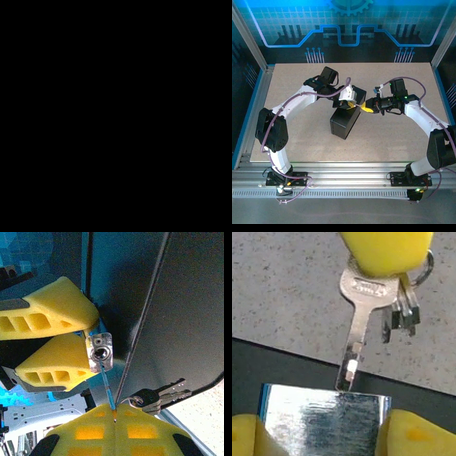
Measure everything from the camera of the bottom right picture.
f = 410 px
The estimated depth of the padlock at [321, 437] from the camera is 0.09 m.
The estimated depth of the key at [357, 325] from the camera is 0.10 m.
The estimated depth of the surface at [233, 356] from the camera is 0.12 m.
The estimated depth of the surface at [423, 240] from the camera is 0.09 m.
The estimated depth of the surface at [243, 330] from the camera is 0.31 m.
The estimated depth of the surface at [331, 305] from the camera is 0.31 m.
